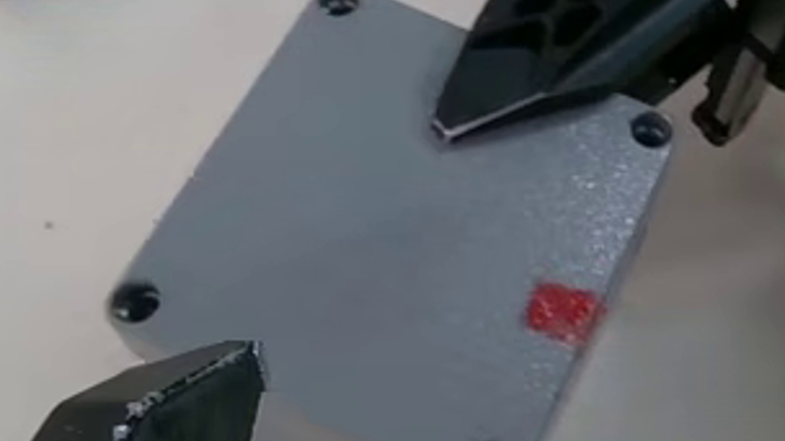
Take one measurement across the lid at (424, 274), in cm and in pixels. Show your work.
Actual size: about 7.3 cm
Endpoints: (198, 168), (585, 351)
Size in pixels = sqrt((585 - 198)^2 + (351 - 168)^2) = 428 px
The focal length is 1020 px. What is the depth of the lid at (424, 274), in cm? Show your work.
Distance = focal length * actual size / size in pixels = 1020 * 7.3 / 428 = 17.4 cm
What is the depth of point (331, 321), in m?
0.164
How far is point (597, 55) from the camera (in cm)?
18.0
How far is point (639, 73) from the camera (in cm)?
19.3
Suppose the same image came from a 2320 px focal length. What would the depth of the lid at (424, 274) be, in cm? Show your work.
Distance = focal length * actual size / size in pixels = 2320 * 7.3 / 428 = 39.6 cm
